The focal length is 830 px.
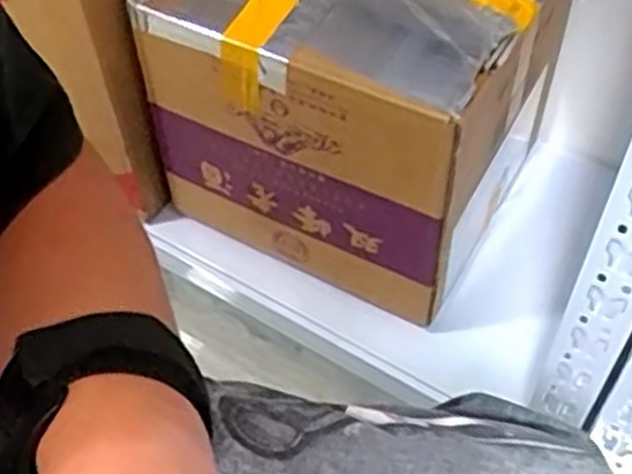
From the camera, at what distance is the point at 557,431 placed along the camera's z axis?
0.553 m

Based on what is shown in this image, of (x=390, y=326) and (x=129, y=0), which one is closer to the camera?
(x=129, y=0)

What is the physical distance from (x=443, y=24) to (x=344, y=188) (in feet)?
0.619

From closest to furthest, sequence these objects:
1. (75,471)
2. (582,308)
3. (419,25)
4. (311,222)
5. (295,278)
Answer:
(75,471) < (582,308) < (419,25) < (311,222) < (295,278)

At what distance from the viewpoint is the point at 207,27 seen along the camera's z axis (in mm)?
757

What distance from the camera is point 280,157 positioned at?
0.841 m

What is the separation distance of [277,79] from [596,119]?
1.680 ft

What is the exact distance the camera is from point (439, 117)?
26.95 inches

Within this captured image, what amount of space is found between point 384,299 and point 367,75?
1.026ft

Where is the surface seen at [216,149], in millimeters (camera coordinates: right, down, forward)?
(-108, -95, 889)

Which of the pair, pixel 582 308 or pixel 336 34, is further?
pixel 336 34

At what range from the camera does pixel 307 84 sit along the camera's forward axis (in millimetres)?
733

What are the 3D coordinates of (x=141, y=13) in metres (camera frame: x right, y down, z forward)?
(-0.170, -0.218, 0.791)

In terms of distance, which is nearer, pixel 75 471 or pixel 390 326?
pixel 75 471

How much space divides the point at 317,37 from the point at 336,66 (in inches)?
1.88

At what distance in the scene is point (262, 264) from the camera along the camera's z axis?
994mm

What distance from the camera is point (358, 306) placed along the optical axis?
972mm

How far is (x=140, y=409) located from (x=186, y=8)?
587 millimetres

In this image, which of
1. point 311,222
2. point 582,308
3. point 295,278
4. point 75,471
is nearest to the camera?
point 75,471

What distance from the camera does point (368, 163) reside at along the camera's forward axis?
776 mm

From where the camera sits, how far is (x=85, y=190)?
1.073 ft

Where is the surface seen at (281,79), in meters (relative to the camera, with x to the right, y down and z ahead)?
(-0.031, -0.145, 0.750)

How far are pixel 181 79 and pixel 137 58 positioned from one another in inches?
2.26
